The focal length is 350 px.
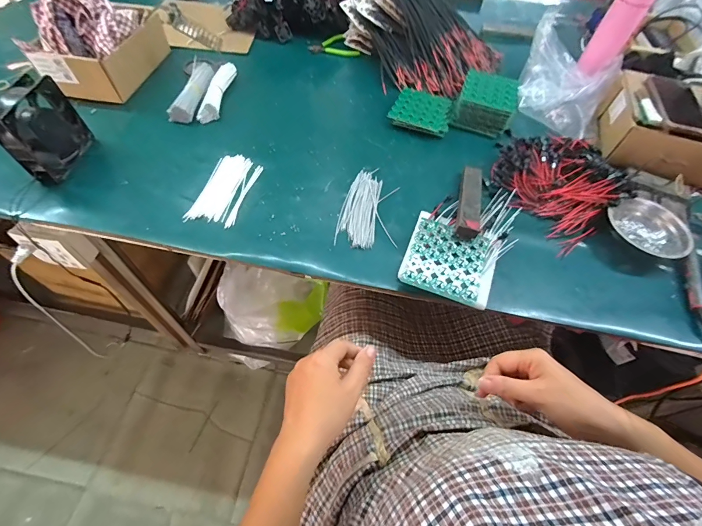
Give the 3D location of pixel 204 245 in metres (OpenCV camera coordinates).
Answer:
(-0.224, -0.027, 0.529)

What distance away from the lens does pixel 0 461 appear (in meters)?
0.956

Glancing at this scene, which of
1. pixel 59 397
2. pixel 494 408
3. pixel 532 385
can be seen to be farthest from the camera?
pixel 59 397

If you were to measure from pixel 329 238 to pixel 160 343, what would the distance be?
2.961ft

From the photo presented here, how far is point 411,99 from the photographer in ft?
2.427

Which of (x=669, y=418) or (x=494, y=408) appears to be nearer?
(x=494, y=408)

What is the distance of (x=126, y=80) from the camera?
679mm

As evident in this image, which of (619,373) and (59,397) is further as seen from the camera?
(59,397)

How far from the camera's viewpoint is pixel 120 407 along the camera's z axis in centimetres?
103.9

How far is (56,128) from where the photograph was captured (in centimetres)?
57.0

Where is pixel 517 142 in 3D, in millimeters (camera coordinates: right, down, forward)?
(312, -225, 649)

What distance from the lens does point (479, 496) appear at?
22.2cm

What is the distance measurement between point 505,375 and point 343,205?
1.160 ft

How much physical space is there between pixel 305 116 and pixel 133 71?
13.81 inches

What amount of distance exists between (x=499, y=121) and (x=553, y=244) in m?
0.287

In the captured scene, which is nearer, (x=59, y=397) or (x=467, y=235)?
(x=467, y=235)

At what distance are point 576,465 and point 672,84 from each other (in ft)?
2.638

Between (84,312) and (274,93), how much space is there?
0.929 m

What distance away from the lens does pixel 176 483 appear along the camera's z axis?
0.947 m

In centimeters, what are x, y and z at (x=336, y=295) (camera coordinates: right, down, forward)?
(-2.7, 5.9, 63.4)

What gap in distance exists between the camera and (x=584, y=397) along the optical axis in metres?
0.346

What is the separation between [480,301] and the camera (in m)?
0.487

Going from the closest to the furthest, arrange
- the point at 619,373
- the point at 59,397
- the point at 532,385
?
the point at 532,385
the point at 619,373
the point at 59,397
